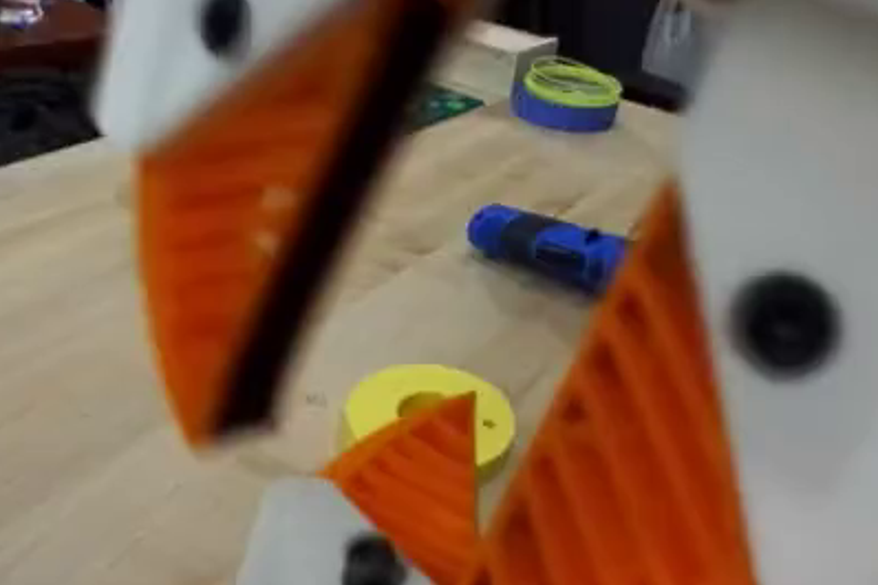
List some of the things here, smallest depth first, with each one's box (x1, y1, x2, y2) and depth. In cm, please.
1. yellow tape roll: [338, 364, 516, 481]; 42.7 cm
2. blue cylinder: [468, 205, 627, 294]; 56.0 cm
3. blue tape roll: [512, 82, 620, 132]; 87.7 cm
4. yellow ring: [523, 55, 622, 108]; 91.0 cm

